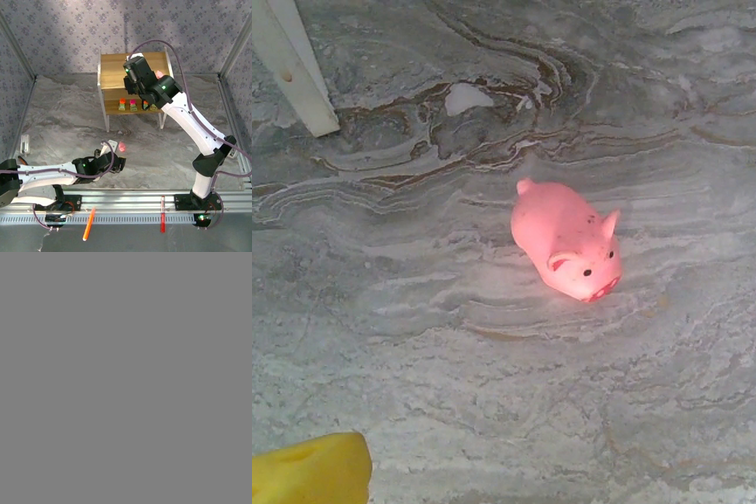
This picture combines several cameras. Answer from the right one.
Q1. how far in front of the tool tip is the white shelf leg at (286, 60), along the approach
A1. It's 10.9 cm.

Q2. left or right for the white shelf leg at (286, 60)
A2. Left, judging by the image.

